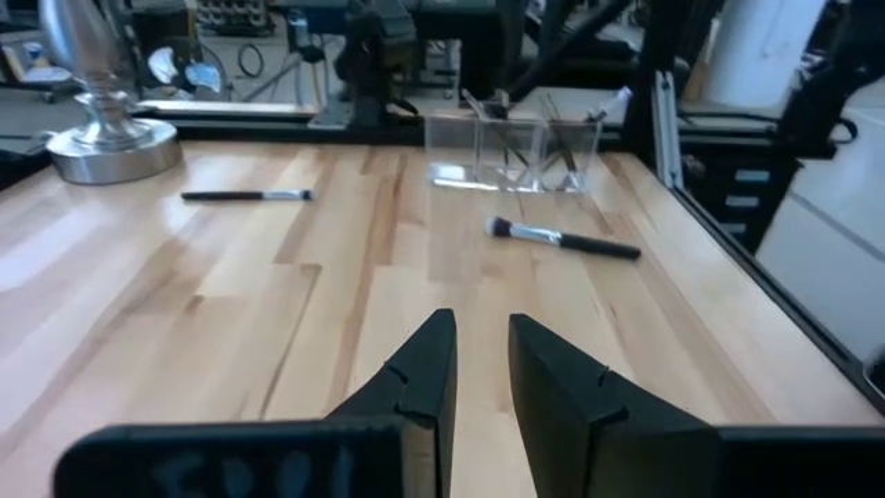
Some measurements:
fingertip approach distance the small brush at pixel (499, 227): 30.4 centimeters.
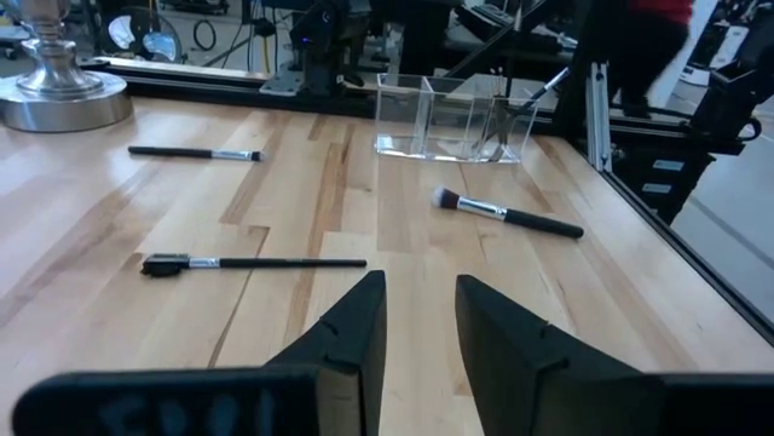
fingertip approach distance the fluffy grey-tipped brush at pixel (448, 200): 26.8 centimeters.
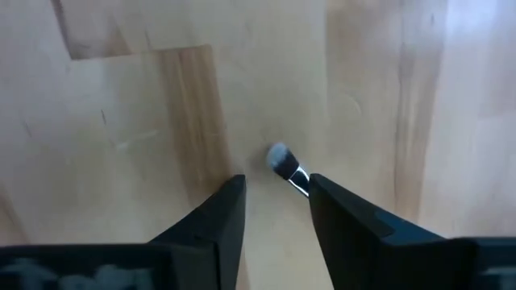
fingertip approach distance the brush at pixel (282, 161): 0.6 centimeters.
